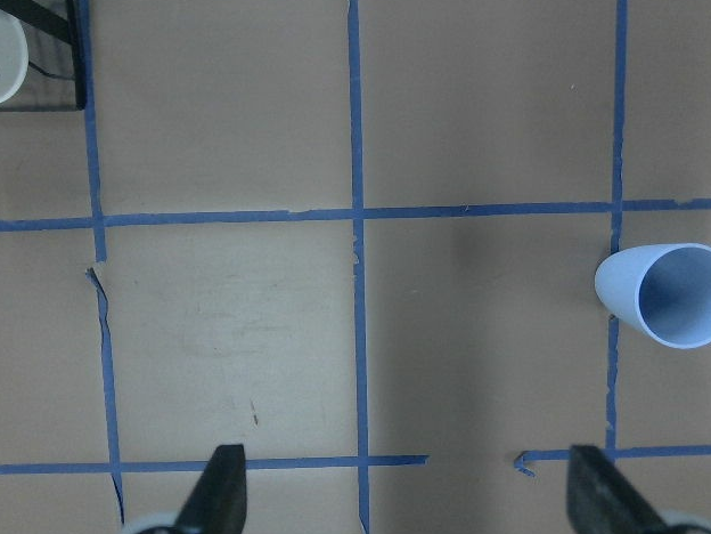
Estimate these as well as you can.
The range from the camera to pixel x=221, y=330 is 50.2 centimetres.
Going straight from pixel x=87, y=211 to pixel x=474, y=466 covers 44.0 centimetres.
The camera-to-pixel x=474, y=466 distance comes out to 51.4 centimetres.
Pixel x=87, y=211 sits 49.1 centimetres from the camera.
